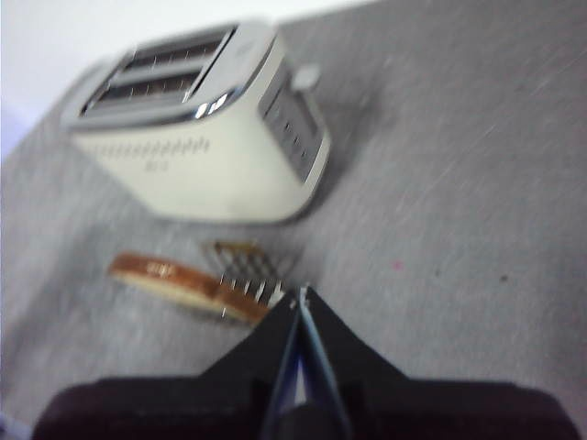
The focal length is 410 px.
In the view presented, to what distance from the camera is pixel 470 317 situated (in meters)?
0.338

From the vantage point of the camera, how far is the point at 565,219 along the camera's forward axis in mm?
356

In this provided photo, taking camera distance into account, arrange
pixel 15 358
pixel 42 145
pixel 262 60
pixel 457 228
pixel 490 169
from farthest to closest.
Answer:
pixel 42 145 > pixel 15 358 > pixel 490 169 > pixel 457 228 > pixel 262 60

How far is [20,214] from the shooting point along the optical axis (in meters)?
0.735

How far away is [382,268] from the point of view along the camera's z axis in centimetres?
39.6

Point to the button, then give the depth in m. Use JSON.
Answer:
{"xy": [288, 129], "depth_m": 0.407}

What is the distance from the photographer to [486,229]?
14.90 inches

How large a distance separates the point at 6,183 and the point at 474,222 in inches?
34.55

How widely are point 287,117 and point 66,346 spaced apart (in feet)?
1.237

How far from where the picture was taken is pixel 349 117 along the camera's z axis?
547 millimetres

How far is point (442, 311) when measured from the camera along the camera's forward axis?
13.79 inches

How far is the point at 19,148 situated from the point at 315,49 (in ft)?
2.302

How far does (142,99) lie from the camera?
0.396m

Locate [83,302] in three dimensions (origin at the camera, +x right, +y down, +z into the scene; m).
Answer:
(-0.277, 0.107, 0.531)

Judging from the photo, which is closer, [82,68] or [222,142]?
[222,142]

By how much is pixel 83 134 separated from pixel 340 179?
28.0 centimetres

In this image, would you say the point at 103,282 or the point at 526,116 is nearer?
the point at 526,116

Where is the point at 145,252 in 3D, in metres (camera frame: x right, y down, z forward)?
(-0.204, 0.045, 0.543)
